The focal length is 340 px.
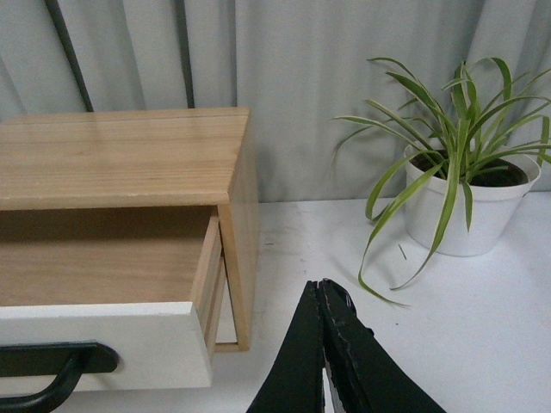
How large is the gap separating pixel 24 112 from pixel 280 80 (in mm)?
406

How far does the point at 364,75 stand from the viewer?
0.53 m

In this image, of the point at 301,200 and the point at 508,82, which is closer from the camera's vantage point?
the point at 508,82

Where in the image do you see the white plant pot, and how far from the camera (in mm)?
(491, 224), 479 mm

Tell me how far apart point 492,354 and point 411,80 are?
1.301 ft

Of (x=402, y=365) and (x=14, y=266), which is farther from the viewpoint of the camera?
(x=402, y=365)

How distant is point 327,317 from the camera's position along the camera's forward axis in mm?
80

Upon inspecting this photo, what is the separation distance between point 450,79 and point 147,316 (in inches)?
22.51

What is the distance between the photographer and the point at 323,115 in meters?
0.56

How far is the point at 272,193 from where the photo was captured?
660 mm

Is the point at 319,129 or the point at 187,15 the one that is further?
the point at 319,129

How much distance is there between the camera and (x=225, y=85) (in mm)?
522

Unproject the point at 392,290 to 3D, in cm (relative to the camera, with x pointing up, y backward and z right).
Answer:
(-11.0, -47.0, 16.0)

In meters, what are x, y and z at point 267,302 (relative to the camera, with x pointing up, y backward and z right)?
(-0.123, -0.460, -0.011)

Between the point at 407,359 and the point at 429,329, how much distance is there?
0.176 ft

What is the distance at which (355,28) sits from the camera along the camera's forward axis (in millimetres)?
491

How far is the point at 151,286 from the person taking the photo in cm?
30.3

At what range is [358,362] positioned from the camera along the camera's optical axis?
6.5 cm
